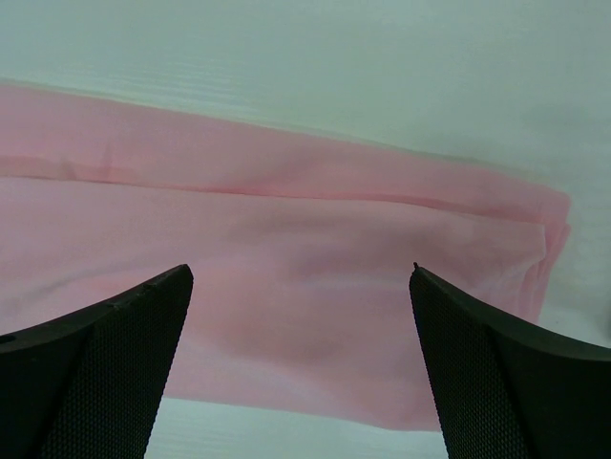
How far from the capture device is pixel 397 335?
0.756 ft

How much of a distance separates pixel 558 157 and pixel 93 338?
0.248 m

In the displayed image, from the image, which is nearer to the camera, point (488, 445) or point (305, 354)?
point (488, 445)

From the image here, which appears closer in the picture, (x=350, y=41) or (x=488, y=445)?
(x=488, y=445)

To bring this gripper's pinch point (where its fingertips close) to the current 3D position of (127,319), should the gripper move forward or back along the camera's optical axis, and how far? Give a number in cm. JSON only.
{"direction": "back", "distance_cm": 4.9}

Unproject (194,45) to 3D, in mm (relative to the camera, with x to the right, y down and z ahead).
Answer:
(-67, -102, 209)

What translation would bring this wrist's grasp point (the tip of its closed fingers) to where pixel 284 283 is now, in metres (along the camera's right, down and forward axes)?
(-0.012, 0.015, 0.076)

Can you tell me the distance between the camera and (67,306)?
22.3cm

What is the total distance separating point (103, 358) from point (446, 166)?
0.195m

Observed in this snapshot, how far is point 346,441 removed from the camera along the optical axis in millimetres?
237

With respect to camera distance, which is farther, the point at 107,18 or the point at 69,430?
the point at 107,18

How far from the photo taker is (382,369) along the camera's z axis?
0.233 metres

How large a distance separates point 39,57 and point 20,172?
0.065 meters

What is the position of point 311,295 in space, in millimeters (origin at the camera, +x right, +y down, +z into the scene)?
(-1, 42, 226)

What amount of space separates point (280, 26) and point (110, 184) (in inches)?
5.22

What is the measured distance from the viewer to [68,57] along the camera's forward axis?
208 mm

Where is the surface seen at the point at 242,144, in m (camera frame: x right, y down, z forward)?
(-0.041, -0.047, 0.216)

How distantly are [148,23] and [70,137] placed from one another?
0.257 ft

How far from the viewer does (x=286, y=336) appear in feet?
0.750

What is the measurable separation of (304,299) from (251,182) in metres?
0.077

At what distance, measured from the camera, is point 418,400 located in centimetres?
23.5

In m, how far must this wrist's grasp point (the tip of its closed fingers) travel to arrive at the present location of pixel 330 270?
0.078

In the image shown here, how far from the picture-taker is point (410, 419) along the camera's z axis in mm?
237

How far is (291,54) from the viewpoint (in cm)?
21.1

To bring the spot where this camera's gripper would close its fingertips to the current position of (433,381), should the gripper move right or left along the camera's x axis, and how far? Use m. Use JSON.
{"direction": "right", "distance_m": 0.044}
